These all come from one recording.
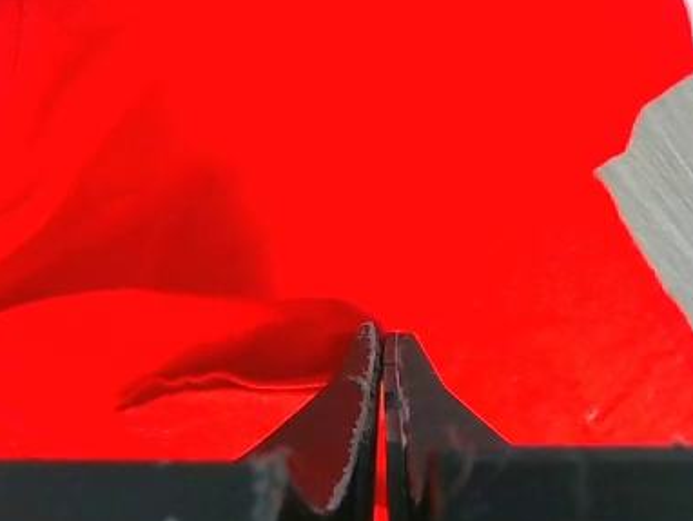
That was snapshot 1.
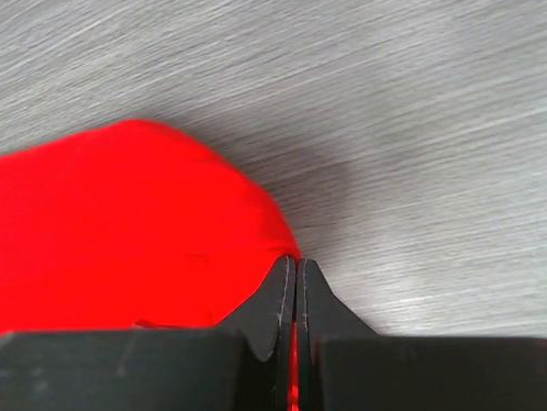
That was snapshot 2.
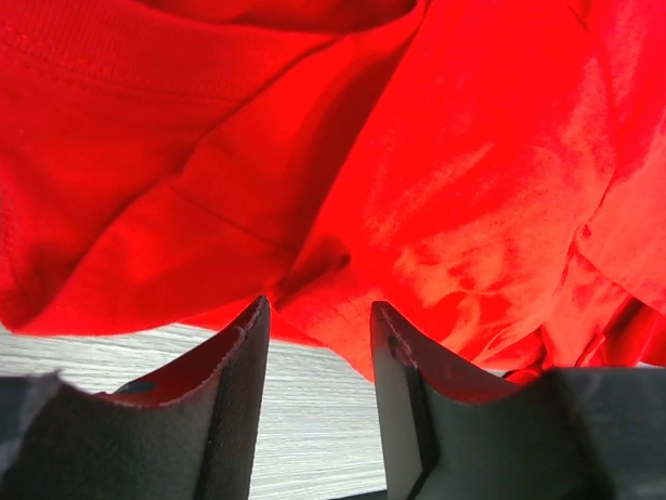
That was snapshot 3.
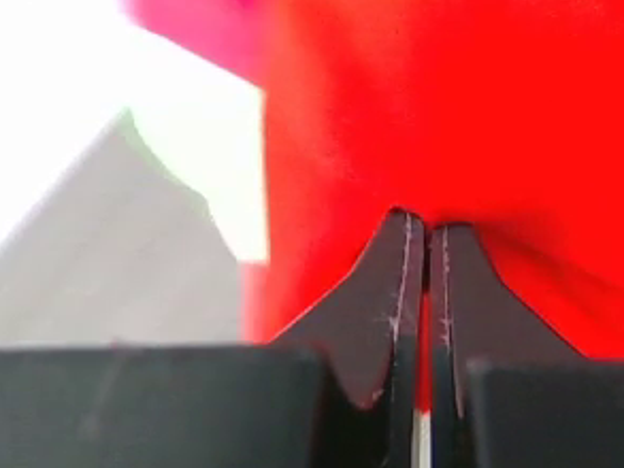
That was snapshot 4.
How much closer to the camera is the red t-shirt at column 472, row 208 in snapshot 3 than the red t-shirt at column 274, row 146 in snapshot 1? 141 mm
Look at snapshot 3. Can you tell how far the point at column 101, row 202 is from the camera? 115 mm
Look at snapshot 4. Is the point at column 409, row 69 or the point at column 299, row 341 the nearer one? the point at column 299, row 341
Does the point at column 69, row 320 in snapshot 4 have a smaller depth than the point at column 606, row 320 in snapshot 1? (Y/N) N
